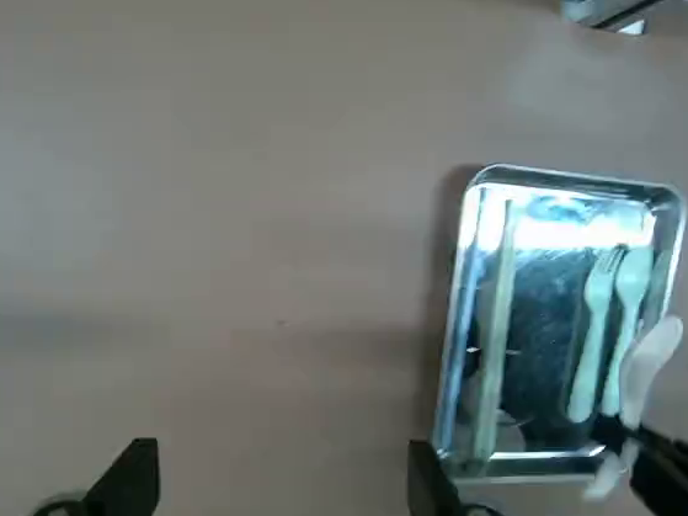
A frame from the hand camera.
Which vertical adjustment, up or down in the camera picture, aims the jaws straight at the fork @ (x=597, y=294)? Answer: up
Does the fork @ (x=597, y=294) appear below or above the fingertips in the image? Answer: above
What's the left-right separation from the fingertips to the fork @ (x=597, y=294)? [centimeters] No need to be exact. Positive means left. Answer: -26
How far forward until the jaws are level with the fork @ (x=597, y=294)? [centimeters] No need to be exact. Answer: 27
